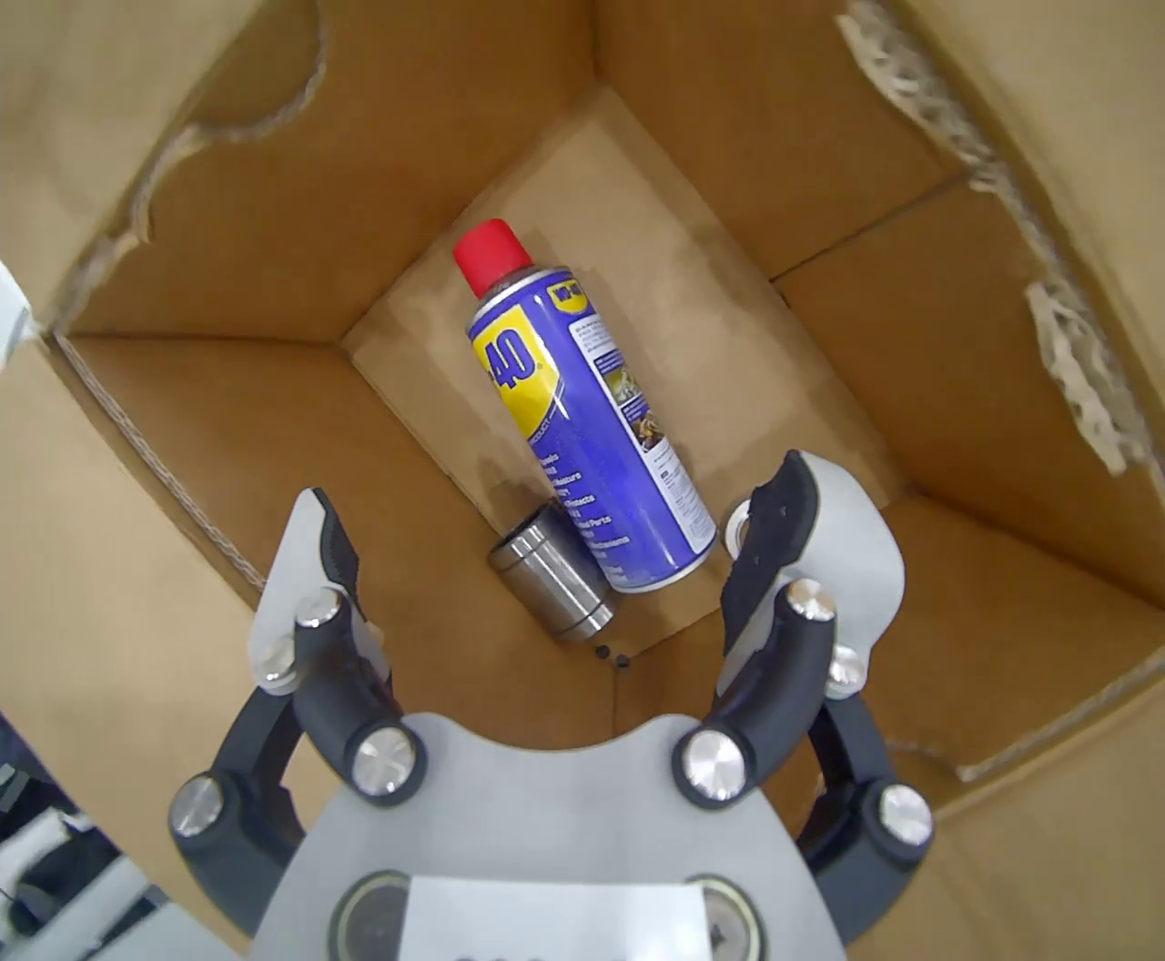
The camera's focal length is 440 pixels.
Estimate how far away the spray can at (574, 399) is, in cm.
20.9
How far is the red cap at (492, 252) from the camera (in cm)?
21.0
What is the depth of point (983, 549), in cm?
18.0
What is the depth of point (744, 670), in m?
0.071
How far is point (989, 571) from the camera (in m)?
0.168
